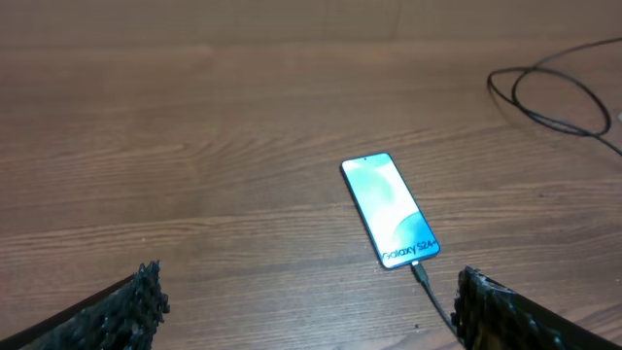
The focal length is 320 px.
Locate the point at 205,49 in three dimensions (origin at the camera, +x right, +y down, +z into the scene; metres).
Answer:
(-0.200, -0.238, 0.591)

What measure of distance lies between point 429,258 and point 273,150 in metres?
0.25

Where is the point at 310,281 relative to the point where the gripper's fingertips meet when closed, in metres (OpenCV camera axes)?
(0.000, 0.084, 0.255)

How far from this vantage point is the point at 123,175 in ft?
1.37

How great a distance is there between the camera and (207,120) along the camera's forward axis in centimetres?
48.4

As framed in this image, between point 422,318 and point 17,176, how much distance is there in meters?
0.53

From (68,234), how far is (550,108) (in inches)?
29.71

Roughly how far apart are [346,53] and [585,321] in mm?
531

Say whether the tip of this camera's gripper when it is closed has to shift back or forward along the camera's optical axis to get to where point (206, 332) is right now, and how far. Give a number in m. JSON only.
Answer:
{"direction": "forward", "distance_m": 0.220}

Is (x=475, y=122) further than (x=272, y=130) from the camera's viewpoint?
Yes

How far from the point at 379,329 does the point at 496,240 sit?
7.55 inches

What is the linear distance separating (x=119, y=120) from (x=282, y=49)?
1.028ft

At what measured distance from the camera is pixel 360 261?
0.37 m

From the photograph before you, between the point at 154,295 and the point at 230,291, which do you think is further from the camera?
the point at 230,291

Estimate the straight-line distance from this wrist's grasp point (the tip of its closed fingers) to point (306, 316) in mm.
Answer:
259

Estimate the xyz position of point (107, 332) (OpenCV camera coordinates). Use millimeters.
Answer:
(-48, 37, 74)

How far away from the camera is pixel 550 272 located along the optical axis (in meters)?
0.37

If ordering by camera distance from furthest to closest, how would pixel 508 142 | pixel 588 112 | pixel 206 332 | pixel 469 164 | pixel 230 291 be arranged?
pixel 588 112 > pixel 508 142 > pixel 469 164 > pixel 230 291 > pixel 206 332

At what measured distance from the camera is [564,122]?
20.92 inches

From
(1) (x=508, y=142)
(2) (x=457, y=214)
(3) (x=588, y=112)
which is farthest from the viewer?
(3) (x=588, y=112)

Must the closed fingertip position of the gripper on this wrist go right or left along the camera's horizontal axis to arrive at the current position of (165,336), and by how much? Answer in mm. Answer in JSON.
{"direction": "left", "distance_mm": 144}

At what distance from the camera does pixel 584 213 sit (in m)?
0.43

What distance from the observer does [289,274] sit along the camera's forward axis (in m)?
0.35

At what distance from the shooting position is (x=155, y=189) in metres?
0.41

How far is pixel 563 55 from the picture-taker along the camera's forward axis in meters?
0.65

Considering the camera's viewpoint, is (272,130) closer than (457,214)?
No

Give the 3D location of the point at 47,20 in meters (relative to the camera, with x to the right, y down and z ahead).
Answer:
(-0.449, -0.263, 0.531)
